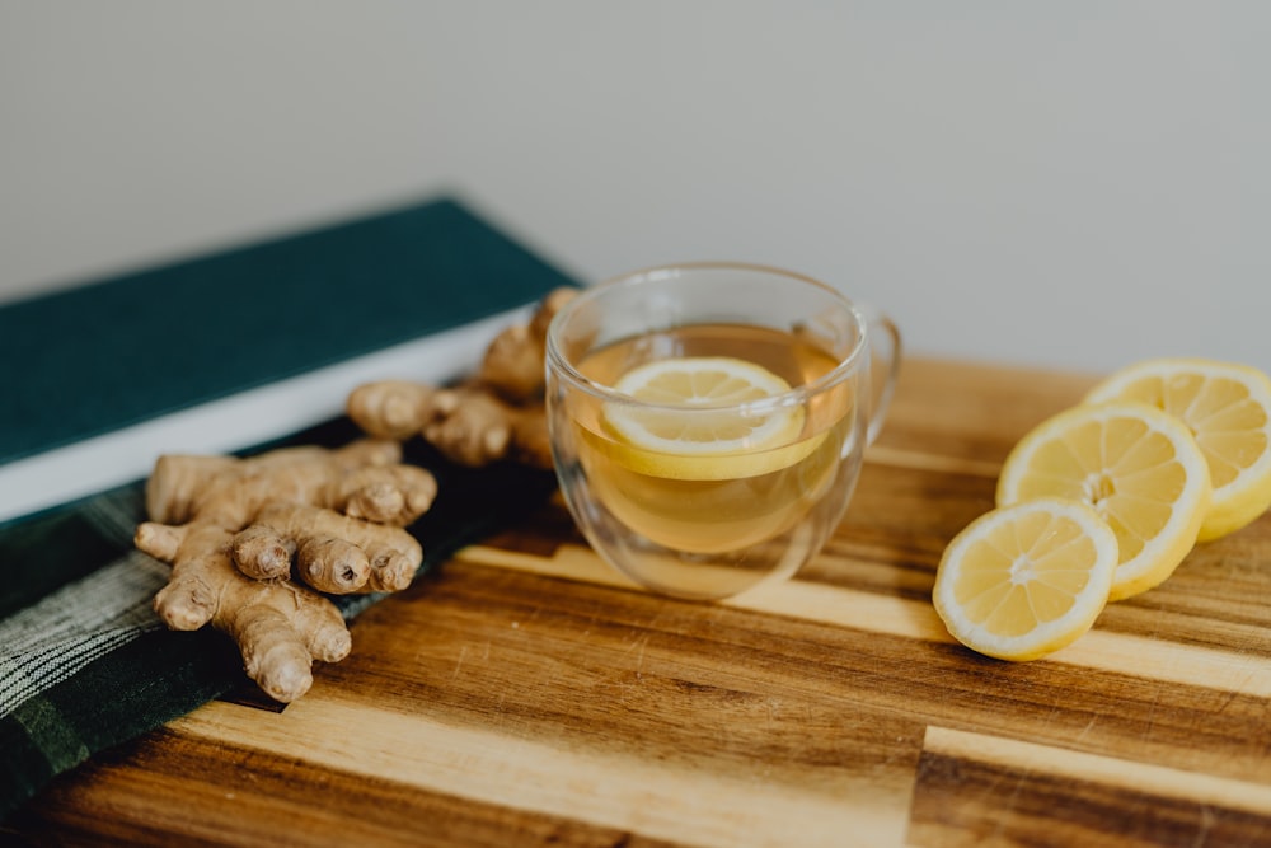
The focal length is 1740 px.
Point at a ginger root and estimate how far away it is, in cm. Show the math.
Location: (281, 548)
Opposite edges: (156, 594), (431, 502)
Span in pixels = √((431 − 156)² + (594 − 502)²) = 290 px
True span ≈ 8.1 cm
Distance from the camera = focal length × true span ÷ span in pixels = 1740 × 8.1 ÷ 290 = 48.6 cm
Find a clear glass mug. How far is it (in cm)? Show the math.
Location: (763, 436)
Opposite edges: (572, 512), (880, 314)
Span in pixels = √((880 − 572)² + (512 − 314)²) = 366 px
True span ≈ 10.6 cm
Distance from the camera = focal length × true span ÷ span in pixels = 1740 × 10.6 ÷ 366 = 50.4 cm
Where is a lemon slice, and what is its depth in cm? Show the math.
Location: (1120, 481)
Opposite edges: (1033, 430), (1199, 529)
Span in pixels = √((1199 − 1033)² + (529 − 430)²) = 193 px
True span ≈ 5.4 cm
Distance from the camera = focal length × true span ÷ span in pixels = 1740 × 5.4 ÷ 193 = 48.7 cm
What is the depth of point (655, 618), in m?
0.498
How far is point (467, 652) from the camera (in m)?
0.487
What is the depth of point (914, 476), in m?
0.559
